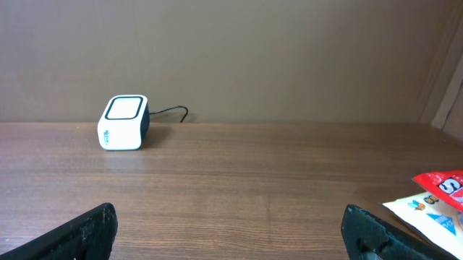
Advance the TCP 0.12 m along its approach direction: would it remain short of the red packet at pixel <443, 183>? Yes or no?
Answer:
yes
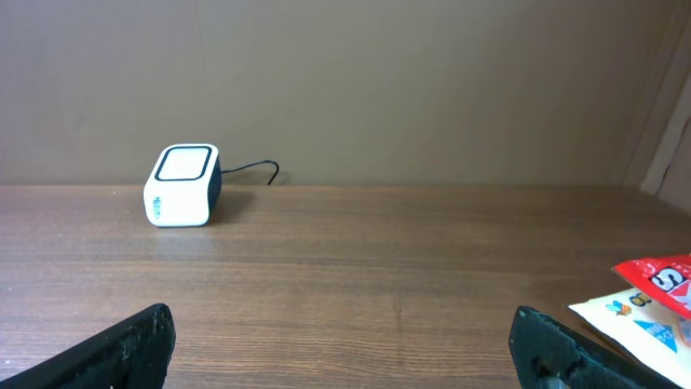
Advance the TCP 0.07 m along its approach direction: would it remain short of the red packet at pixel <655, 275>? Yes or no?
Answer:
yes
